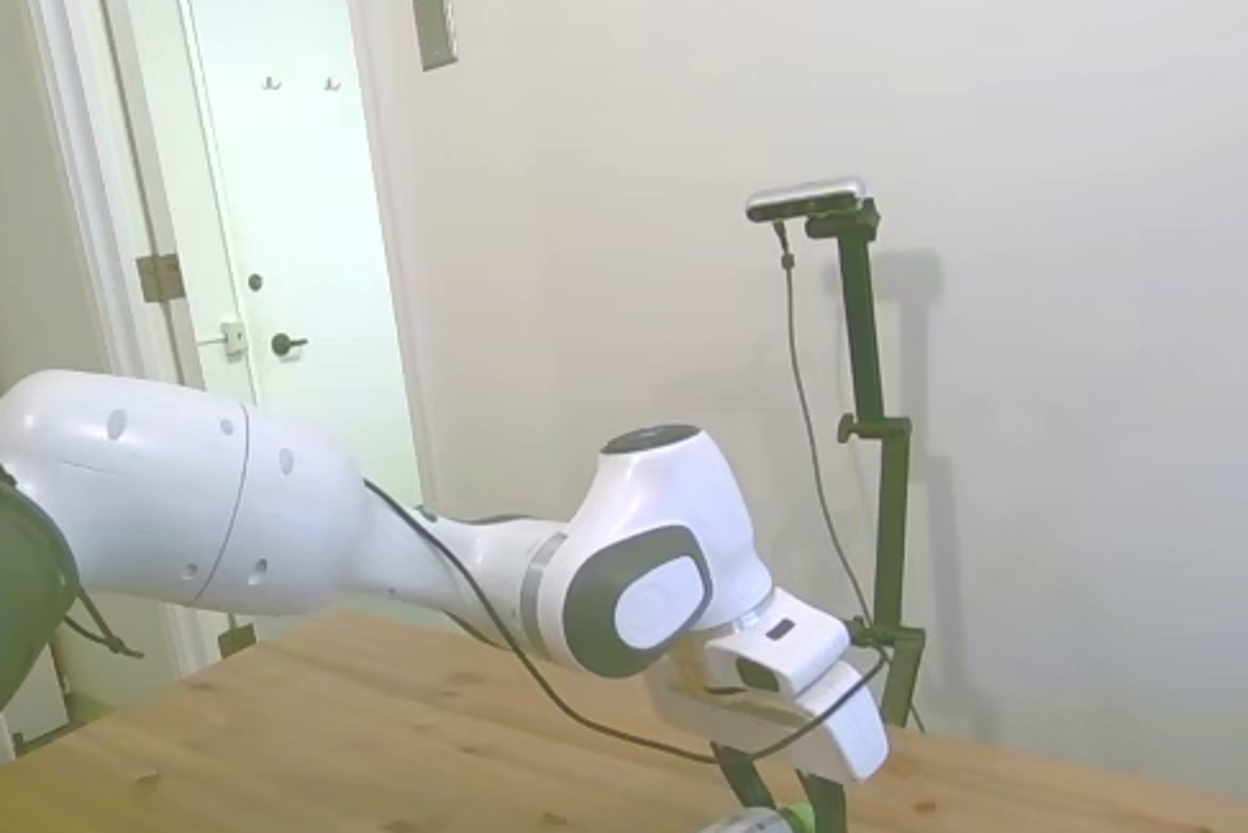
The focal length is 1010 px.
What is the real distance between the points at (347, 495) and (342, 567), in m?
0.037
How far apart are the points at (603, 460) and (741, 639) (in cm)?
14.9
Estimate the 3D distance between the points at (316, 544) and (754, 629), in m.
0.319
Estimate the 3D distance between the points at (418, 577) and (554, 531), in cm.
9.4
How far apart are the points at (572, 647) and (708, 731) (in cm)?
21.3
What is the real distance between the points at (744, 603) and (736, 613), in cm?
0.9
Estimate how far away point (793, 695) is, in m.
0.634
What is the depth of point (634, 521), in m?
0.622
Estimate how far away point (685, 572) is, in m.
0.616
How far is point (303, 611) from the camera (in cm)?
52.1
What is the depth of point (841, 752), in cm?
63.9
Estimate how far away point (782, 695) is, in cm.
65.0
